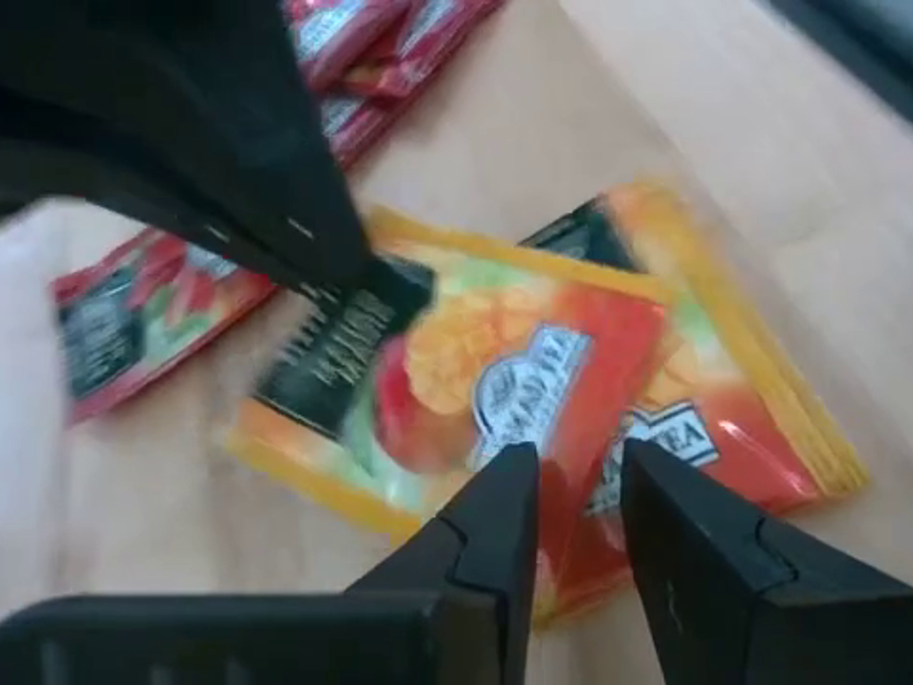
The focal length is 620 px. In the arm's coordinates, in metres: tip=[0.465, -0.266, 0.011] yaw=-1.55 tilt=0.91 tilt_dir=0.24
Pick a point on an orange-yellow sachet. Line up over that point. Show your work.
Orange-yellow sachet: pixel (531, 381)
Spot straight below the gripper: (575, 458)
Gap right in the picture ~ -0.007 m
Gap up in the picture ~ 0.016 m
Picture right, in the arm's axes = (cos(yaw), sin(yaw)) = (cos(-1.55), sin(-1.55)) = (0.021, -1.000)
Picture up, in the arm's axes = (-sin(yaw), cos(yaw)) = (1.000, 0.021)
Move = gap right * picture right + gap up * picture up = -0.007 * (0.021, -1.000) + 0.016 * (1.000, 0.021) = (0.016, 0.007) m
New position = tip + move = (0.465, -0.266) + (0.016, 0.007) = (0.481, -0.259) m
Distance to move = sqrt(0.016**2 + 0.007**2) = 0.017 m
Lined up already (within 0.02 m)? 0.017 < 0.02, so yes
